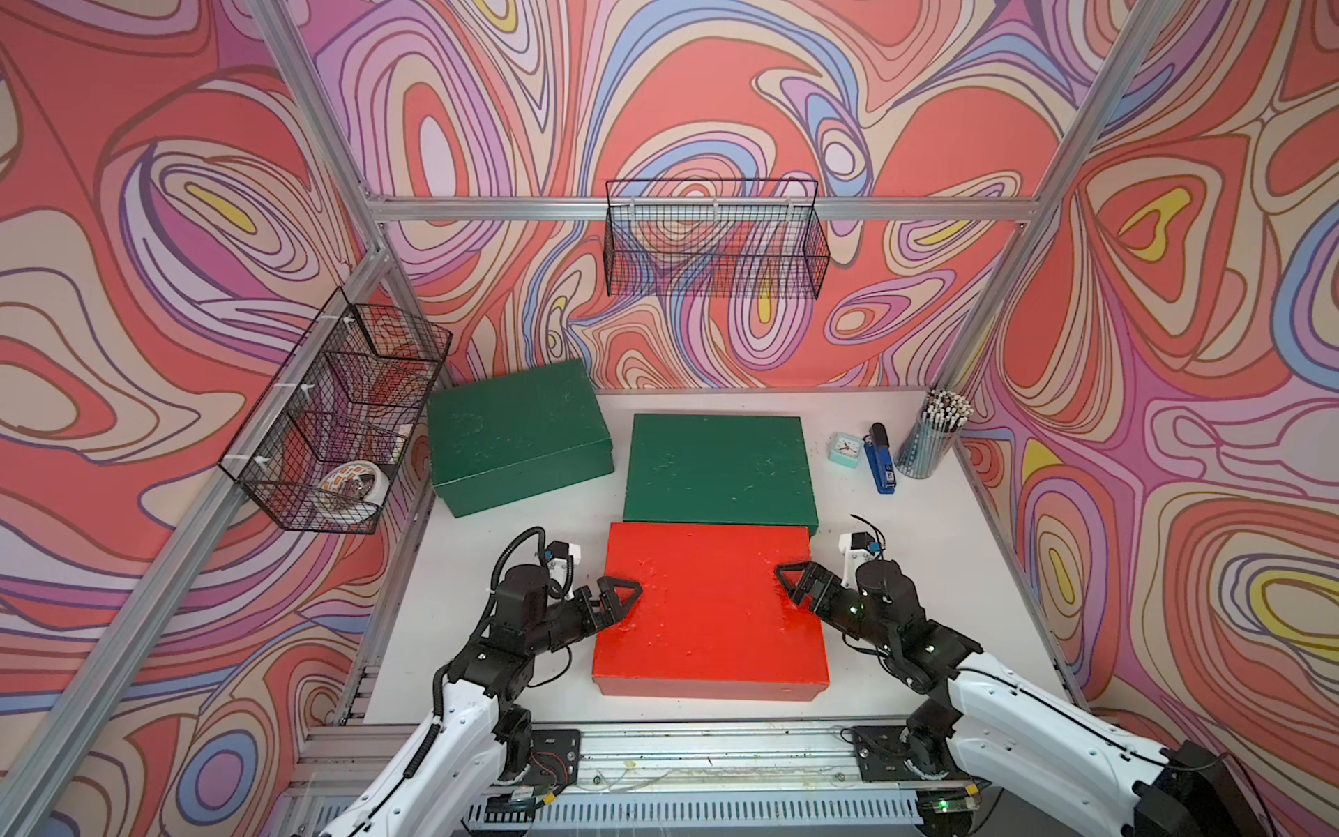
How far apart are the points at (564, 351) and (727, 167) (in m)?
0.53
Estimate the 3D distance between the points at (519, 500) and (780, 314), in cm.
68.0
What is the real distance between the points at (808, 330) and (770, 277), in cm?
16.6
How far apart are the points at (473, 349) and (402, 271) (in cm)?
21.9
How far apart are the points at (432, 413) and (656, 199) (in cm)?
60.3
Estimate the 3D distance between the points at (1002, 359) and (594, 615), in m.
0.94
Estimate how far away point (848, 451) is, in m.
1.08
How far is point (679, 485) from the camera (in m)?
0.91
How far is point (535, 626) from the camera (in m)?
0.68
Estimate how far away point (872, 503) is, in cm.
104.7
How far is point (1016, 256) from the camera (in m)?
0.97
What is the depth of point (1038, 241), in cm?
94.0
